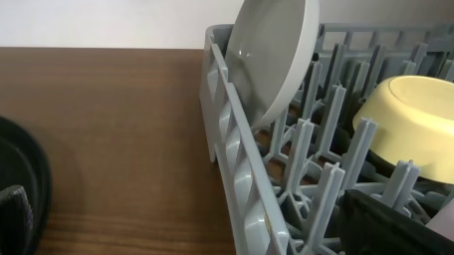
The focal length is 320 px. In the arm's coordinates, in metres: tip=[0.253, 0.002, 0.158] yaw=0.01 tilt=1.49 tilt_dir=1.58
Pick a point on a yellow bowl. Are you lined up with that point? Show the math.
Yellow bowl: pixel (440, 122)
Where the gripper would land if lowered straight down: below the picture
Gap right in the picture ≈ 0.205 m
Gap up in the picture ≈ 0.144 m
Picture right, in the arm's axes = (cos(yaw), sin(yaw)) = (cos(0.01), sin(0.01)) = (1.000, 0.010)
Picture up, in the arm's axes = (-sin(yaw), cos(yaw)) = (-0.010, 1.000)
Move = gap right · picture right + gap up · picture up = 0.205 · (1.000, 0.010) + 0.144 · (-0.010, 1.000) = (0.204, 0.146) m
Target = tip + move = (0.253, 0.002) + (0.204, 0.146) = (0.457, 0.148) m
Distance to move = √(0.204² + 0.146²) = 0.251 m
Lined up (within 0.02 m)? 0.251 ≥ 0.02, so no
